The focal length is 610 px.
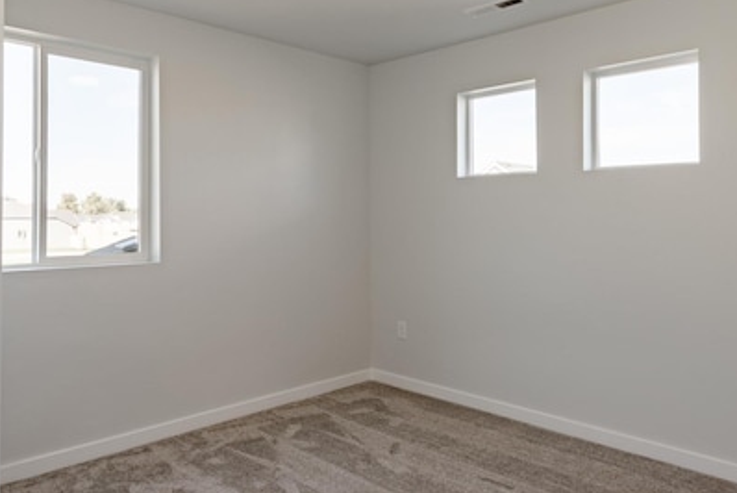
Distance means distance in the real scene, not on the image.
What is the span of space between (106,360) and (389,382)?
2160 mm

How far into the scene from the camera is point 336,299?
456 centimetres

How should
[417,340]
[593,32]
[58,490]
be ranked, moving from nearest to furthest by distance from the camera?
[58,490] < [593,32] < [417,340]

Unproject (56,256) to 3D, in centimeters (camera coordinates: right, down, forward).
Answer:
(-167, 5, 316)

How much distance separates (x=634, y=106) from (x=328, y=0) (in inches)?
71.8

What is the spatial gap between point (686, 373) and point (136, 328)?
294cm

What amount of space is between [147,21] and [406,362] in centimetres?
294

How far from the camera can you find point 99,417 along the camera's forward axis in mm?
3265

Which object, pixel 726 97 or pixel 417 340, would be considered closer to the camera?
pixel 726 97

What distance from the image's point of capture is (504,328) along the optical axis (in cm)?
400

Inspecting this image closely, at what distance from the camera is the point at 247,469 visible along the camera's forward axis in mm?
3126

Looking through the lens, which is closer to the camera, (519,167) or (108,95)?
(108,95)

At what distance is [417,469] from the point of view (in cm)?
318

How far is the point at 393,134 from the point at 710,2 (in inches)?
86.2

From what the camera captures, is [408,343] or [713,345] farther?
[408,343]

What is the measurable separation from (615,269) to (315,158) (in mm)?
2110

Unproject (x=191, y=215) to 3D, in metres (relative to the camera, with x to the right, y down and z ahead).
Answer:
(-1.08, -0.19, 3.63)

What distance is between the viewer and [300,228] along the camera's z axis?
4282 millimetres

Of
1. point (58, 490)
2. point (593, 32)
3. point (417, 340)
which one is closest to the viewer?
point (58, 490)

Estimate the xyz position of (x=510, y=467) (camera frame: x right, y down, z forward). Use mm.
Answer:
(708, 1107, 3223)

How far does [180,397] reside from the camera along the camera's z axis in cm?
363

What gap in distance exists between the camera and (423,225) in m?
4.42

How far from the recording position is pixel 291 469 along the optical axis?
10.3 ft
